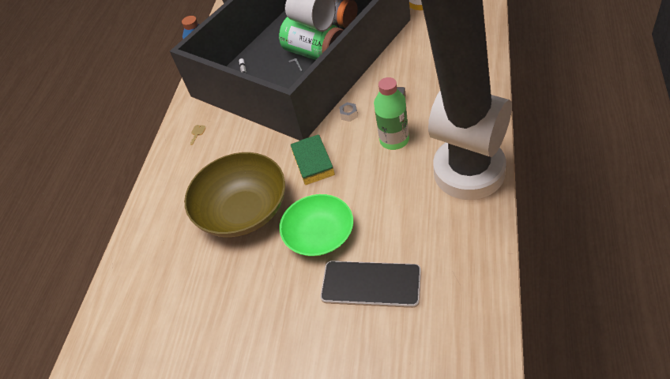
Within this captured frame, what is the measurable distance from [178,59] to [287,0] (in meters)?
0.24

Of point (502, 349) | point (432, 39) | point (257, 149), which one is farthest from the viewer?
point (257, 149)

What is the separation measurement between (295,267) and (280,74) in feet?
1.56

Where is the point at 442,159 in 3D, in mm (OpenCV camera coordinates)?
(180, -51, 1002)

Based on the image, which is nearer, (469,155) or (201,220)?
(469,155)

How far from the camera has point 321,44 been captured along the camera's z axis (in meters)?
1.20

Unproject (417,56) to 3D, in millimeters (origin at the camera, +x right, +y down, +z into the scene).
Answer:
(168, -271, 1227)

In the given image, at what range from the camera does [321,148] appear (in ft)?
3.53

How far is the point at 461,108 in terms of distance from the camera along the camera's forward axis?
0.84 meters

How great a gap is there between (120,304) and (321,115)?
48.8 centimetres

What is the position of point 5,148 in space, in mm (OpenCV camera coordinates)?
(-1421, -179, 2598)

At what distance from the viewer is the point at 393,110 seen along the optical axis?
100.6cm

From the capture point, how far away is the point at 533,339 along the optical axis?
1701mm

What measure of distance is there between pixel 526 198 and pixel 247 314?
1.34 metres

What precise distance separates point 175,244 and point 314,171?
0.27 m

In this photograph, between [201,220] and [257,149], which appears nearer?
[201,220]

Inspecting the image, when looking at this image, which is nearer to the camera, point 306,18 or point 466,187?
point 466,187

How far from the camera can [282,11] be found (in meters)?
1.39

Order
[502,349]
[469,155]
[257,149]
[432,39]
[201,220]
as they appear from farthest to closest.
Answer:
[257,149], [201,220], [469,155], [502,349], [432,39]

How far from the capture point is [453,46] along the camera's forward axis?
0.72m

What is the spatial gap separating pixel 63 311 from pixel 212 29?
1266 millimetres

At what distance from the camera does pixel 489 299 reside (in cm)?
87.0

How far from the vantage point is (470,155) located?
932 millimetres
